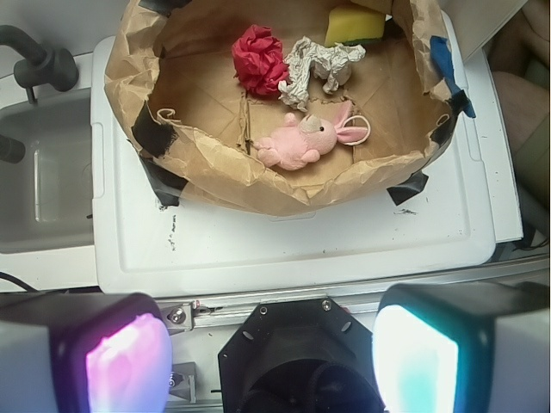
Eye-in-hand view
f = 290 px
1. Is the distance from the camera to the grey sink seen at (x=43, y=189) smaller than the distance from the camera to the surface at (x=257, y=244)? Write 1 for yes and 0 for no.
0
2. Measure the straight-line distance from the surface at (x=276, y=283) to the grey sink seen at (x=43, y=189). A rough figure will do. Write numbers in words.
Three hundred fifty-eight millimetres.
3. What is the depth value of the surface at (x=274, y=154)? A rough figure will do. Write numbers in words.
Two hundred fifty-two millimetres.
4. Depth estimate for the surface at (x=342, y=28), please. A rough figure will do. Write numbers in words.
Two hundred sixty-two millimetres.
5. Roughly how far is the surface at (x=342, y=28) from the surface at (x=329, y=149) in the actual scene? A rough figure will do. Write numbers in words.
One hundred nineteen millimetres.
